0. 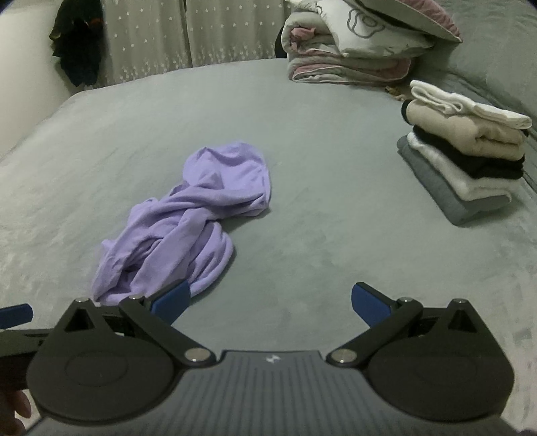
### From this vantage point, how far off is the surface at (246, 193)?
291 mm

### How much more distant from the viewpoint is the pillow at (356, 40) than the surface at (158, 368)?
549 mm

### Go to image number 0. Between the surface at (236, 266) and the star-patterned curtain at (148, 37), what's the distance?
2431 mm

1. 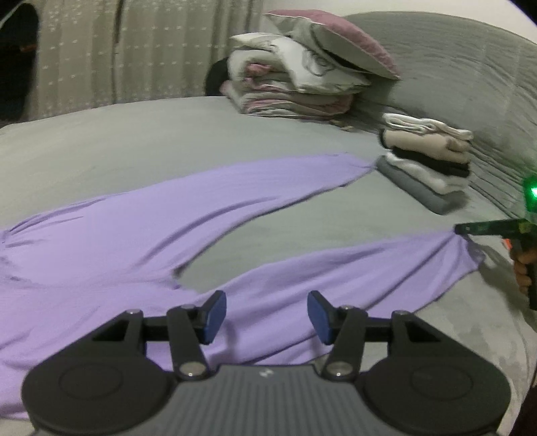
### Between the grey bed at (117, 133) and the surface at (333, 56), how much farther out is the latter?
166 mm

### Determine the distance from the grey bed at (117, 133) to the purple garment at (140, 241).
499 mm

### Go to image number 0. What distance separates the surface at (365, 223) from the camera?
291 mm

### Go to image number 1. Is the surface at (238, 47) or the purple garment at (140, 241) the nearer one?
the purple garment at (140, 241)

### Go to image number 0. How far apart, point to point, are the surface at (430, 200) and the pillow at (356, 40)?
603 mm

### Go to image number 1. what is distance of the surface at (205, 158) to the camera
437 mm

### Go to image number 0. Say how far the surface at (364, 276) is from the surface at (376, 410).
213 mm

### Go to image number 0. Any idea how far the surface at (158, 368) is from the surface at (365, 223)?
284 mm

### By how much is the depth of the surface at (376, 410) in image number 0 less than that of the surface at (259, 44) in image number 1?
813 mm

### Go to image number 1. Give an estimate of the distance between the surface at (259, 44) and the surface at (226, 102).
332 mm

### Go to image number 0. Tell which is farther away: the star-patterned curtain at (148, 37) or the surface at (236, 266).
the star-patterned curtain at (148, 37)

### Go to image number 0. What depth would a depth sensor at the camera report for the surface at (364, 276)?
237 mm

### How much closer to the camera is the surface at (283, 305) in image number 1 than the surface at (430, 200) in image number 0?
128 mm

